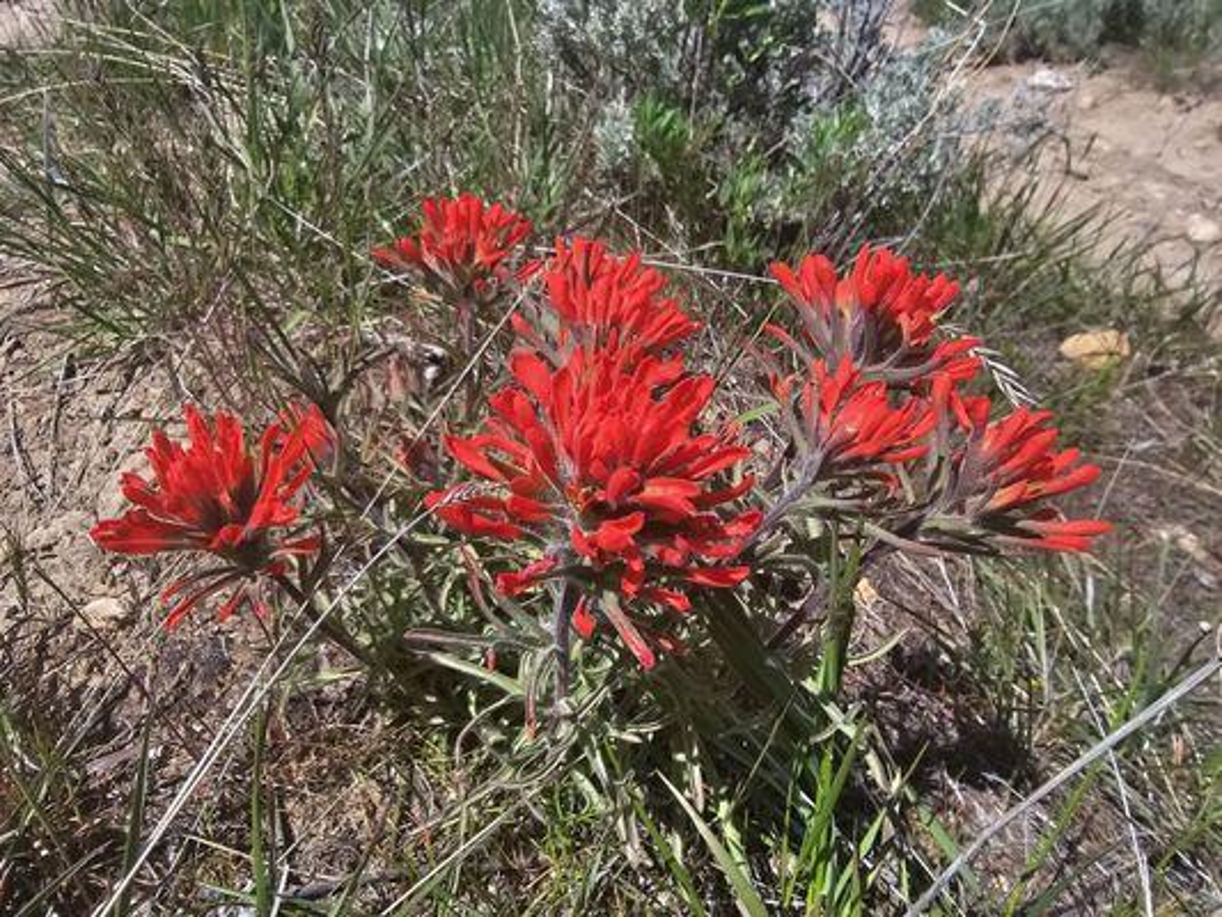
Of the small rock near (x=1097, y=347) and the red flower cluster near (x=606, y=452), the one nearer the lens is the red flower cluster.
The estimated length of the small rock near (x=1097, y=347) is 3 centimetres.
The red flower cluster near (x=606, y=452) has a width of 7 centimetres.
